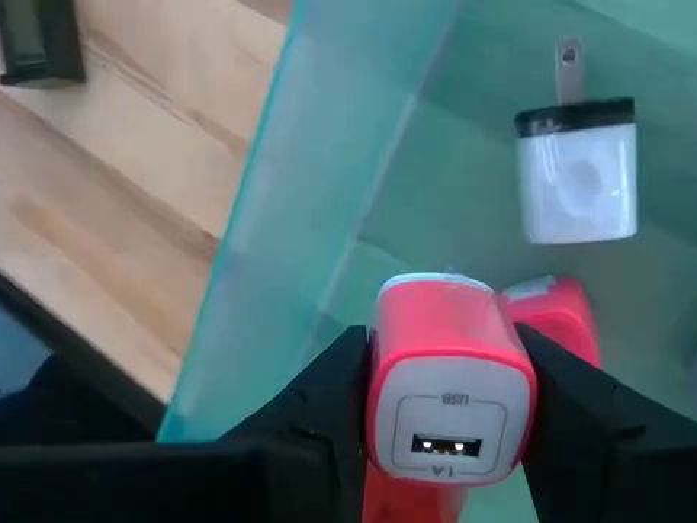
sensor-to-teal bin at x=320, y=175 distance: 0.180 metres
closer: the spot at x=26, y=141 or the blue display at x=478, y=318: not in the image
white charger in view: YES
